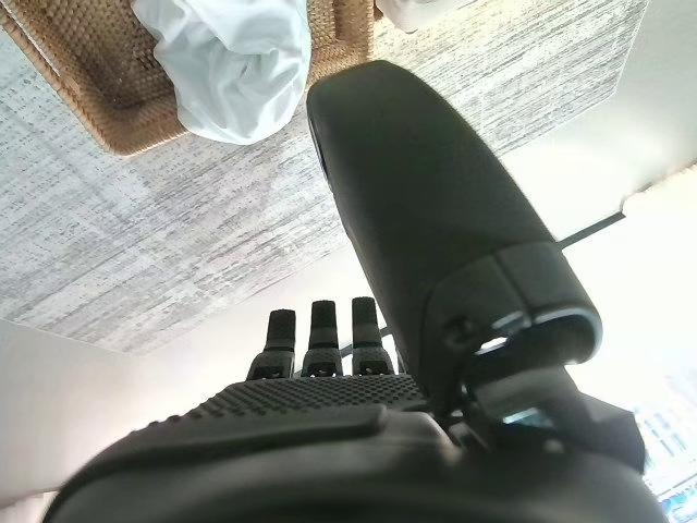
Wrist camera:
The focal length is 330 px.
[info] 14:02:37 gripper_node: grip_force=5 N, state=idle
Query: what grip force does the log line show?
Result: the log line shows a grip force of 5 N.
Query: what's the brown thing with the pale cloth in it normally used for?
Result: it's normally used for holding or storing things, like laundry.
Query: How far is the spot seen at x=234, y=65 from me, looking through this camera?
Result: approx. 42.7 centimeters
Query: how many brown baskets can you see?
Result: there's one brown basket.
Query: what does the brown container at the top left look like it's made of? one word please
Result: wicker
